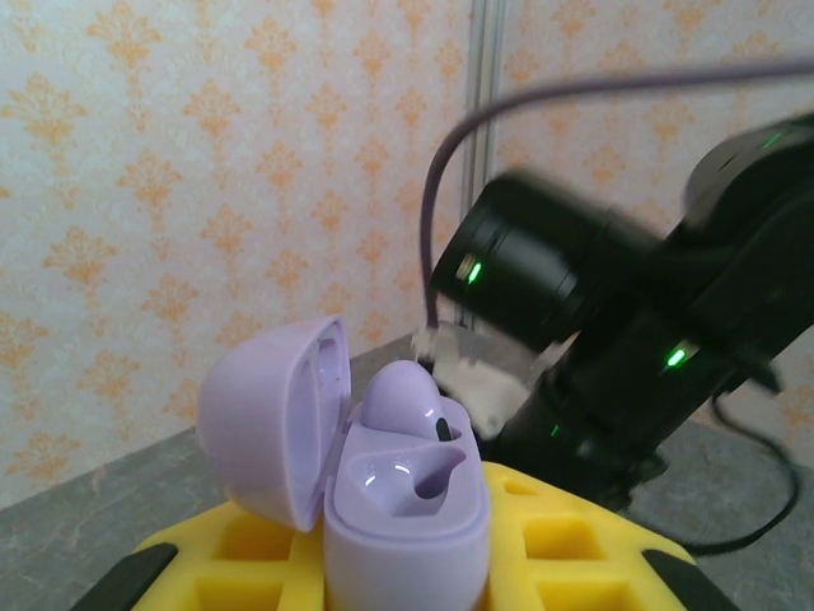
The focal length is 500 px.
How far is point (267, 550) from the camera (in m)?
0.069
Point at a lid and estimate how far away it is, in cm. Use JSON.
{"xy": [275, 397], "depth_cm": 5.4}
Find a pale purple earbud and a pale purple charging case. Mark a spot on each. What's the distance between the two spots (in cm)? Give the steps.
Pale purple earbud: at (402, 401), depth ≈ 7.8 cm
Pale purple charging case: at (402, 499), depth ≈ 6.5 cm
Offset across the image ≈ 1.0 cm
Depth offset = 7.8 - 6.5 = 1.3 cm
Straight-line distance = sqrt(offset across the image^2 + depth offset^2) = sqrt(1.0^2 + 1.3^2) = 1.6 cm
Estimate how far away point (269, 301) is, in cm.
61.3
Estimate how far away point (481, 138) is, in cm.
76.1
